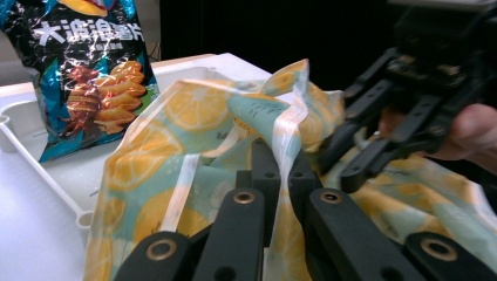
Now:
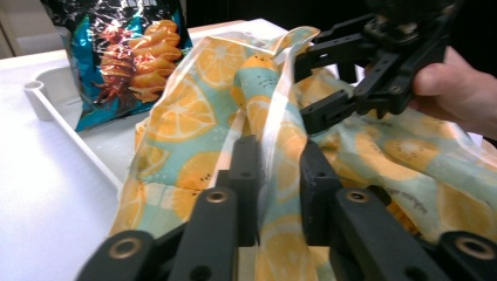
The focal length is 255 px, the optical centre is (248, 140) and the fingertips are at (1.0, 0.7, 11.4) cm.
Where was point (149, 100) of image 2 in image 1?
[114, 131]
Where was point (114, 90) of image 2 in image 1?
[79, 124]
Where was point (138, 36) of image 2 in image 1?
[105, 76]
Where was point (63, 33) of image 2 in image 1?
[33, 73]
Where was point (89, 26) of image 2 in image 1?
[58, 67]
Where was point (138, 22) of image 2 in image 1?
[105, 63]
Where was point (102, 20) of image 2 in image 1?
[70, 62]
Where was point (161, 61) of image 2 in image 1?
[125, 97]
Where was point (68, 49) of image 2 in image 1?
[36, 87]
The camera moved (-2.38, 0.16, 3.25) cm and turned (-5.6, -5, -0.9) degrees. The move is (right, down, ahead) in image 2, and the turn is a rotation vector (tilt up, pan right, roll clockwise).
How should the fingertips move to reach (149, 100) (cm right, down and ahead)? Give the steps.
Same point in image 1: (114, 131)
Lens distortion: small
Without the rotation = (114, 131) rotated by (5.6, 5, 0.9) degrees = (141, 105)
Shift in x = 141 - 149 = -8 px, too small to triangulate
Depth by eye ≈ 27.1 cm
Right of the camera = (x - centre x) * depth / focal length = (149 - 248) * 27.1 / 255 = -10.5 cm
Down from the camera = (y - centre y) * depth / focal length = (100 - 140) * 27.1 / 255 = -4.3 cm
Offset = (right, down, depth) - fingertips = (-10.5, -4.3, 27.1) - (1.0, 0.7, 11.4) = (-11.5, -5.0, 15.7) cm
Between the fingers? no
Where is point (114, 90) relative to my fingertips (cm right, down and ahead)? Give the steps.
Same point in image 1: (79, 124)
Lens distortion: small
Without the rotation = (79, 124) rotated by (5.6, 5, 0.9) degrees = (108, 98)
Shift in y = 98 - 90 = 8 px, too small to triangulate
Depth by eye ≈ 23.7 cm
Right of the camera ≈ -12.6 cm
Down from the camera ≈ -4.7 cm
Offset = (right, down, depth) - fingertips = (-12.6, -4.7, 23.7) - (1.0, 0.7, 11.4) = (-13.6, -5.4, 12.3) cm
Between the fingers? no
